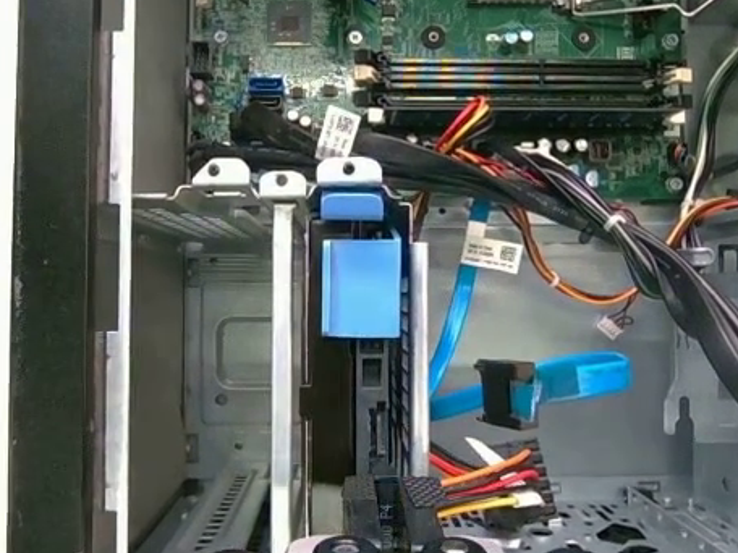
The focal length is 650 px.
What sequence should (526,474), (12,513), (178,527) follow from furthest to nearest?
(178,527) → (526,474) → (12,513)

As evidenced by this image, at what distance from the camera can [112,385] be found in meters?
0.16

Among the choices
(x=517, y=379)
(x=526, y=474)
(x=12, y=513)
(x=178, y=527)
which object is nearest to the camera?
(x=12, y=513)

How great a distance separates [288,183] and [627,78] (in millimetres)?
215

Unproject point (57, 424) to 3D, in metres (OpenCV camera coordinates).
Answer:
(-0.074, 0.035, 0.150)

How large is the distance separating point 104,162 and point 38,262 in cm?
2.9

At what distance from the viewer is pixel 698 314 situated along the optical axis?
22.7 cm

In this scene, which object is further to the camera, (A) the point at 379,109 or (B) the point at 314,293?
(A) the point at 379,109

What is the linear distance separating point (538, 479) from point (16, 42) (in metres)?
0.18

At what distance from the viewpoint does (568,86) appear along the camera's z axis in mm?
310

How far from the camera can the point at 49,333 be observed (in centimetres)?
15.1

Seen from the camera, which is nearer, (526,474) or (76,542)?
(76,542)

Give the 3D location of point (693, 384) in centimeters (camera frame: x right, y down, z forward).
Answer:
(13.6, 4.5, 27.4)

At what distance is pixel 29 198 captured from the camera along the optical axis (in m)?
0.15

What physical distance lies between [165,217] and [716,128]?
0.898ft

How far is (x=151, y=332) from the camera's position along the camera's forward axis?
249 millimetres

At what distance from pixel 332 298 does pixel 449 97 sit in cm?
17.4

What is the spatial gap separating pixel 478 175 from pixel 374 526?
148mm

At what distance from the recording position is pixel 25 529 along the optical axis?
0.489 feet

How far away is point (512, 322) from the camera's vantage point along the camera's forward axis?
331 mm

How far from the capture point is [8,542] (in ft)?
0.49

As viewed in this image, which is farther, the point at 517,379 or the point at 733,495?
the point at 733,495

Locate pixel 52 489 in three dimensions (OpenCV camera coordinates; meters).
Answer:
(-0.075, 0.050, 0.150)
